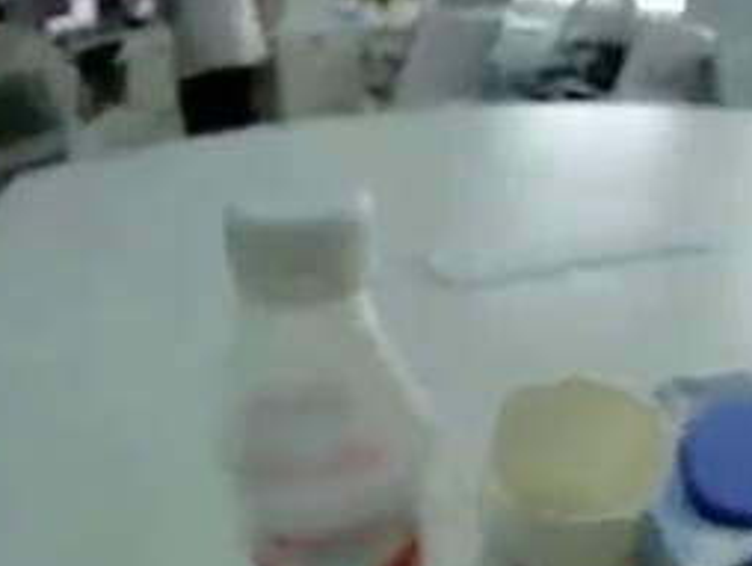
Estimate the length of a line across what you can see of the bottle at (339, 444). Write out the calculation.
Real span ≈ 5.1 cm
Edge pixels: (226, 444), (430, 444)
Span in pixels = 430 − 226 = 204 px
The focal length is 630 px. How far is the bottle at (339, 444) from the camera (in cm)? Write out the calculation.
Distance = focal length × real span / span in pixels = 630 × 5.1 / 204 = 15.8 cm
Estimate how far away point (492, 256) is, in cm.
50.9
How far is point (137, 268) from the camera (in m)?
0.500
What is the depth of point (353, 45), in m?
2.761
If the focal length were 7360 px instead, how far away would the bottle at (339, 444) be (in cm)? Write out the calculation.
Distance = focal length × real span / span in pixels = 7360 × 5.1 / 204 = 184.0 cm
